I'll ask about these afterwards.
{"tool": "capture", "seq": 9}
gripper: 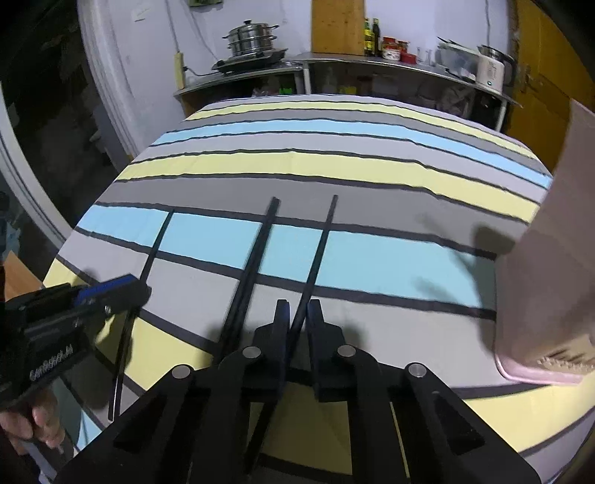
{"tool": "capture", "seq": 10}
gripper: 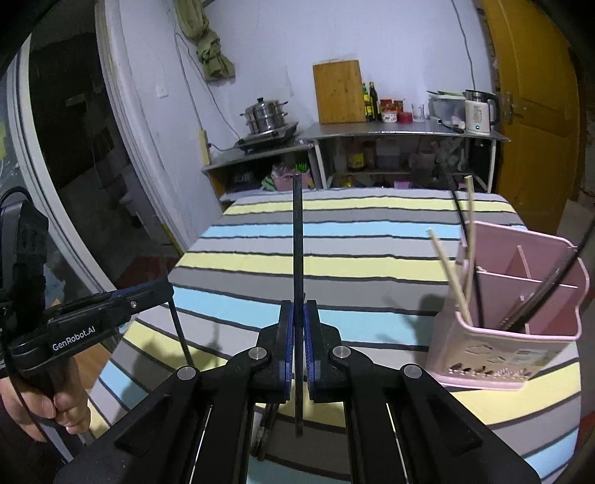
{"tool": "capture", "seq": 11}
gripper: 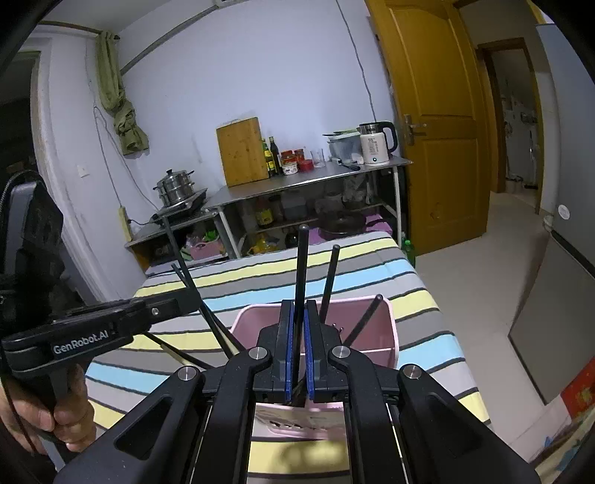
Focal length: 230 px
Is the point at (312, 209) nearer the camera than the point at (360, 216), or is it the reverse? The point at (360, 216)
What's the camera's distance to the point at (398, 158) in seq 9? 21.0 centimeters
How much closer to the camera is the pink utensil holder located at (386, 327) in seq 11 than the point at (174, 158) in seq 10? 93.5 centimeters
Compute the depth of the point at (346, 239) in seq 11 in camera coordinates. 58.4 centimeters
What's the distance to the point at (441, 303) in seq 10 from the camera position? 25.4 centimeters
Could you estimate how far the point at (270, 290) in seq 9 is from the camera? 13.9 centimeters
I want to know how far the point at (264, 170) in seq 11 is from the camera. 146.2 centimeters
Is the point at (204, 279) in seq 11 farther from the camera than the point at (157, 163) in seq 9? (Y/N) Y
